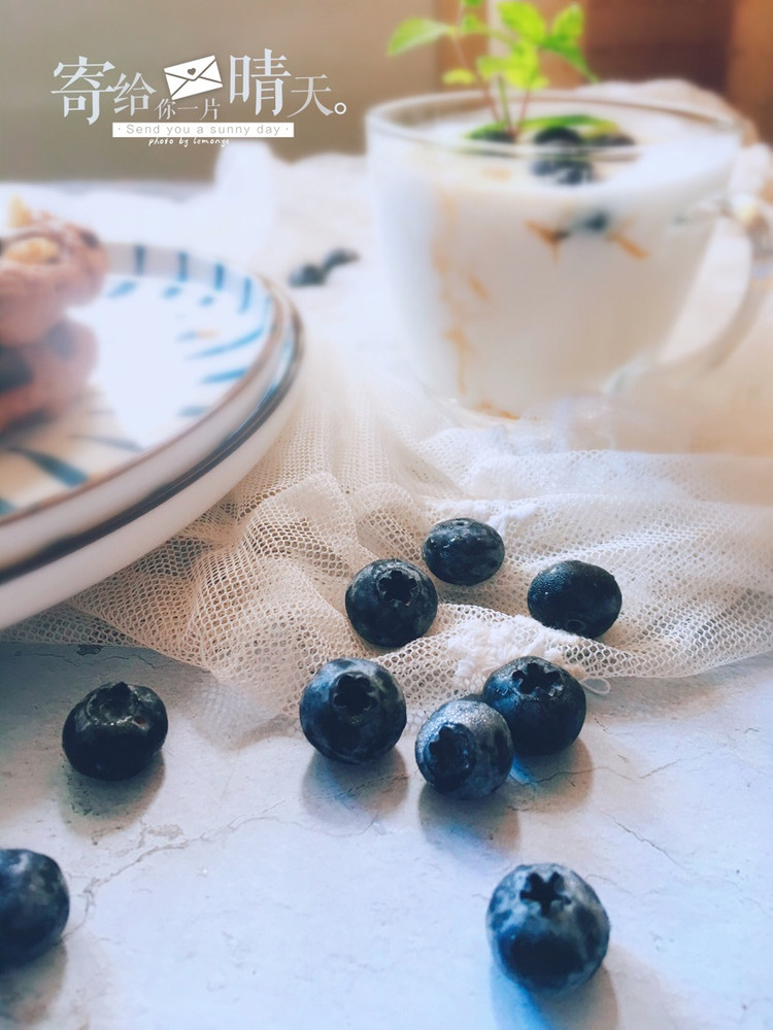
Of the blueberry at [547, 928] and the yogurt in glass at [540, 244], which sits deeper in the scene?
the yogurt in glass

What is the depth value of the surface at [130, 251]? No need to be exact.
357 millimeters.

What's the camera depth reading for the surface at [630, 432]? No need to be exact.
Somewhere near 301 millimeters.

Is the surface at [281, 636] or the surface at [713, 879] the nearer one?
The surface at [713, 879] is the nearer one.

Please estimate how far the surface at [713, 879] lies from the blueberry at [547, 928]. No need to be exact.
The distance is about 31 millimeters.

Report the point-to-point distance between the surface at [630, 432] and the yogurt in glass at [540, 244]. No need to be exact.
Best guess: 43 millimeters.

